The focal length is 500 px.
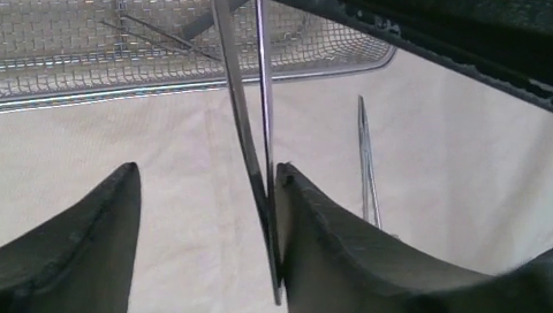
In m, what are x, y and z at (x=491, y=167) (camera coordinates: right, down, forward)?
(0.224, 0.010, 0.557)

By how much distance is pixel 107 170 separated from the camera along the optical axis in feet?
0.944

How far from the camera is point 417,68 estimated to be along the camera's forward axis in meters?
0.463

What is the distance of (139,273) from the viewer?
0.310 meters

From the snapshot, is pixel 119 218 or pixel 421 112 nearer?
pixel 119 218

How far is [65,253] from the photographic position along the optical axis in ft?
0.261

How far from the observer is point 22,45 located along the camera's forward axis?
0.248 metres

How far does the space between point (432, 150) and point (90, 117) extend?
13.03 inches

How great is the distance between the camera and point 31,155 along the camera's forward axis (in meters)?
0.259

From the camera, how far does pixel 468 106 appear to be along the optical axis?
51.9 cm

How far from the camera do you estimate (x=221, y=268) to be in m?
0.349

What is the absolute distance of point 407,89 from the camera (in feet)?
1.497

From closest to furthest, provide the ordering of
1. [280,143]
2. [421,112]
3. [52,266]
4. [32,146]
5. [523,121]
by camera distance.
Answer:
[52,266] → [32,146] → [280,143] → [421,112] → [523,121]

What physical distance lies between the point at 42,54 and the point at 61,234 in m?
0.201

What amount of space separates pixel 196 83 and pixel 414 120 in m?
0.274

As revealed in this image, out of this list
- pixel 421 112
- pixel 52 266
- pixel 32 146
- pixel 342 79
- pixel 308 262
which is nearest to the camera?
pixel 52 266

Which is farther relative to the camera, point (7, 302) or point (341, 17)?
point (341, 17)

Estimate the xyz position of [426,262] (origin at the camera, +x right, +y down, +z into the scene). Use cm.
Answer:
(2.3, 1.6, 8.2)

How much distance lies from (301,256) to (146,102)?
0.703ft

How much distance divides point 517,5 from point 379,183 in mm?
374

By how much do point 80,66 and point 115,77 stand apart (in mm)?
22

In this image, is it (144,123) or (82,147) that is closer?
(82,147)

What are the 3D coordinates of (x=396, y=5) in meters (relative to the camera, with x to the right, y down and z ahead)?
(0.019, -0.024, 0.081)
